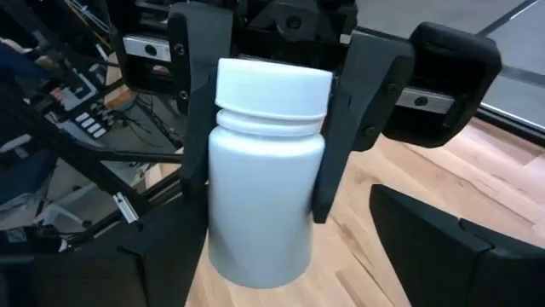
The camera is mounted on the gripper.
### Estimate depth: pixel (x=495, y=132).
20.0 in.

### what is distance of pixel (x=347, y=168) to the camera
23.2 in.

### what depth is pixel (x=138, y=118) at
66.5 in.

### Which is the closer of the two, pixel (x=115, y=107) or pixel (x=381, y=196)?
Pixel (x=381, y=196).

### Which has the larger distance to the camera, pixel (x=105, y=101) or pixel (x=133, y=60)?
Pixel (x=105, y=101).

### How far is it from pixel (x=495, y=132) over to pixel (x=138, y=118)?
67.3 in.

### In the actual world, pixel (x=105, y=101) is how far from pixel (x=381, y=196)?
70.5 in.

